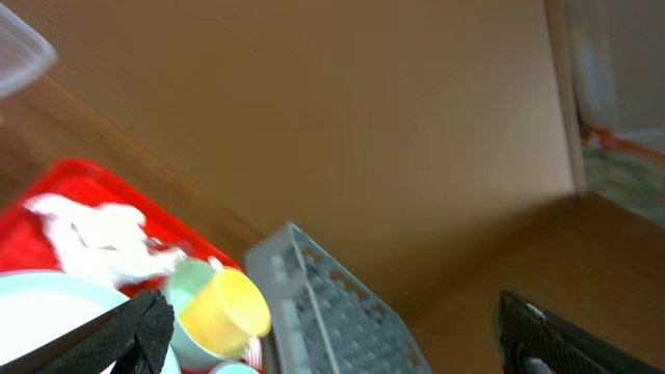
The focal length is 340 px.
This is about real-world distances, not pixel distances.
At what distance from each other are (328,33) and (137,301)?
563mm

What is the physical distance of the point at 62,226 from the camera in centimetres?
31.4

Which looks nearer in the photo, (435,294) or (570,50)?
(570,50)

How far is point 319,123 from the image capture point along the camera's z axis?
640 millimetres

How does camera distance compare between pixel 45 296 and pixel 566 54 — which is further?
pixel 566 54

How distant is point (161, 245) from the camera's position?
0.427 metres

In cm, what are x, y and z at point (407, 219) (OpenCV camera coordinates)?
(18.4, 8.1, 84.5)

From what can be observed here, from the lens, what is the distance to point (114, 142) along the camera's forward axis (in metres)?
0.501

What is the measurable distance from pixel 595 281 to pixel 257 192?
0.885 metres

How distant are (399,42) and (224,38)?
0.303 meters

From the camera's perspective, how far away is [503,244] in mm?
1032

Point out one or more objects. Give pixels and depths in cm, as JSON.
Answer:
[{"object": "pale upright strip", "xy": [566, 95], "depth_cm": 80.5}]

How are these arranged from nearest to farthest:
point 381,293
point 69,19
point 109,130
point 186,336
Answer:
point 186,336 → point 69,19 → point 109,130 → point 381,293

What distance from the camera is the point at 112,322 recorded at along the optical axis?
0.072 metres

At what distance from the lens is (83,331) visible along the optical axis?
0.221 ft

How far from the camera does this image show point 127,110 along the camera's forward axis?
0.525 m

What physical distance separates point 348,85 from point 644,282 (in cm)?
85.5

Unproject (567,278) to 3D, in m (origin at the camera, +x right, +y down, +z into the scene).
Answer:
(0.634, 0.248, 0.906)
